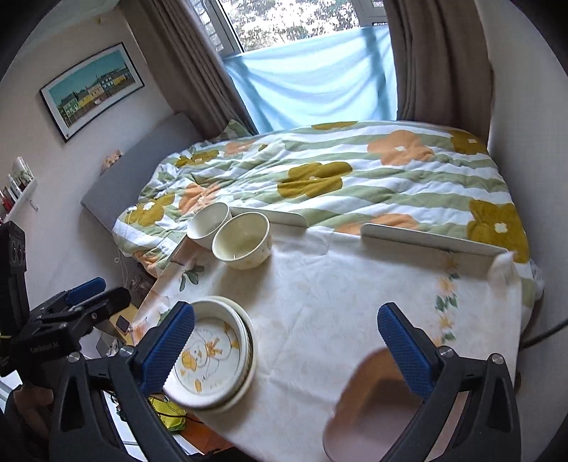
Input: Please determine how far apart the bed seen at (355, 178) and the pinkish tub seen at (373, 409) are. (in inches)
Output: Around 28.7 inches, point to point.
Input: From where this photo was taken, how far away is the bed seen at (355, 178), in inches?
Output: 29.6 inches or so.
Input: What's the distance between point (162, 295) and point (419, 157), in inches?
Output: Roughly 39.0 inches.
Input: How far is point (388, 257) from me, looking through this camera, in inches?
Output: Estimated at 12.5 inches.
